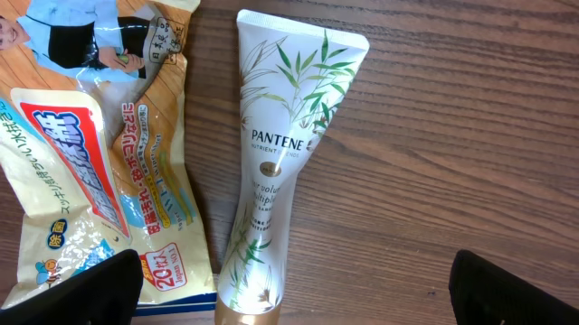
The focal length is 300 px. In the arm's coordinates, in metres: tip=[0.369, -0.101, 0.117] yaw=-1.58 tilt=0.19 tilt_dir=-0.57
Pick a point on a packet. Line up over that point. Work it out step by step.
Packet: pixel (91, 127)
Going straight down, the gripper lands at: (275, 185)
Offset right in the picture ~ -0.091 m
Offset up in the picture ~ 0.033 m
Picture right, in the arm's axes = (cos(yaw), sin(yaw)) = (cos(-1.58), sin(-1.58)) = (-0.009, -1.000)
Picture up, in the arm's axes = (-sin(yaw), cos(yaw)) = (1.000, -0.009)
Move = offset right * picture right + offset up * picture up = -0.091 * (-0.009, -1.000) + 0.033 * (1.000, -0.009) = (0.034, 0.091) m
Target = tip + move = (0.369, -0.101) + (0.034, 0.091) = (0.403, -0.010) m
Length of the move = sqrt(0.034**2 + 0.091**2) = 0.097 m
Lined up before moving (within 0.02 m)? 0.097 >= 0.02, so no
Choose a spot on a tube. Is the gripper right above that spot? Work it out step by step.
Tube: pixel (300, 58)
Going straight down, the gripper lands at: (275, 185)
Offset right in the picture ~ 0.015 m
Offset up in the picture ~ 0.069 m
Picture right, in the arm's axes = (cos(yaw), sin(yaw)) = (cos(-1.58), sin(-1.58)) = (-0.009, -1.000)
Picture up, in the arm's axes = (-sin(yaw), cos(yaw)) = (1.000, -0.009)
Move = offset right * picture right + offset up * picture up = 0.015 * (-0.009, -1.000) + 0.069 * (1.000, -0.009) = (0.069, -0.016) m
Target = tip + move = (0.369, -0.101) + (0.069, -0.016) = (0.438, -0.117) m
Length of the move = sqrt(0.069**2 + (-0.016)**2) = 0.071 m
Lined up (within 0.02 m)? 0.071 >= 0.02, so no
